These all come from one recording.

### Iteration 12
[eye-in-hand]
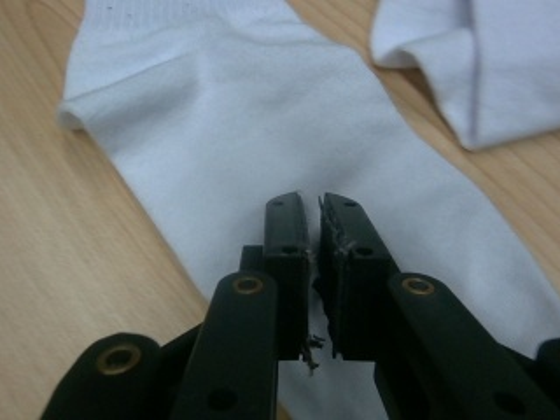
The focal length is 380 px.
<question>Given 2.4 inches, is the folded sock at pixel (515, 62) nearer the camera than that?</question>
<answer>No</answer>

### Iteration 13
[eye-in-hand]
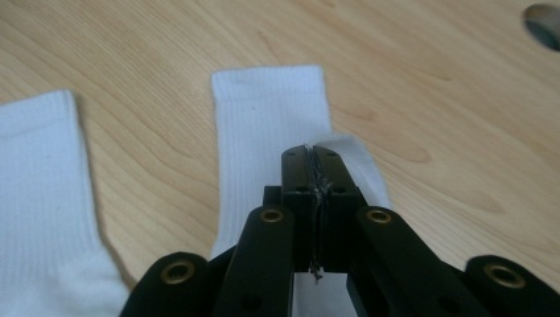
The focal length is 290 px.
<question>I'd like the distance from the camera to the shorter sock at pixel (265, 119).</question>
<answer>It's 6.9 inches away.</answer>
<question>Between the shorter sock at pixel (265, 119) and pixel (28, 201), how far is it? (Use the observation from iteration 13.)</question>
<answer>Estimated: 5.3 inches.</answer>

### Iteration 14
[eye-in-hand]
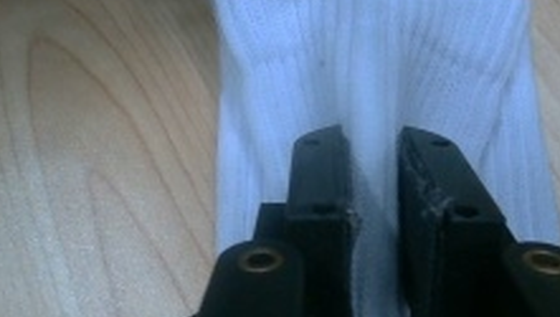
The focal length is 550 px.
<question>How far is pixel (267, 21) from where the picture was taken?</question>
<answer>Its depth is about 4.2 inches.</answer>
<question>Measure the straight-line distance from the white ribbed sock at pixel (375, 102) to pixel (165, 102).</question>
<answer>Looks like 2.2 inches.</answer>
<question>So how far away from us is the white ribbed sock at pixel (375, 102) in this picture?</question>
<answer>Roughly 3.8 inches.</answer>
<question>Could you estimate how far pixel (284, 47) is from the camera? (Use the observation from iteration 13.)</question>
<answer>That's 7.8 inches.</answer>
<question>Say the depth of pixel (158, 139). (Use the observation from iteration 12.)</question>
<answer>Around 4.9 inches.</answer>
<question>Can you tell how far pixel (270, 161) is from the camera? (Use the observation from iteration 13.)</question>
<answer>Close to 6.6 inches.</answer>
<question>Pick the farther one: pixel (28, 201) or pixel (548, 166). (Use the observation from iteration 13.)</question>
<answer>I'd go with pixel (548, 166).</answer>
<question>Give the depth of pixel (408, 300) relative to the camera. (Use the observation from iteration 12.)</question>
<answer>It's 2.7 inches away.</answer>
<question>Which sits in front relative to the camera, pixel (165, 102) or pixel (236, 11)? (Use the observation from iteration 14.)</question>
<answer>Closer: pixel (236, 11)</answer>
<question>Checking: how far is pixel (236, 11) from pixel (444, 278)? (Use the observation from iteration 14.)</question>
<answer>Straight line: 2.5 inches.</answer>
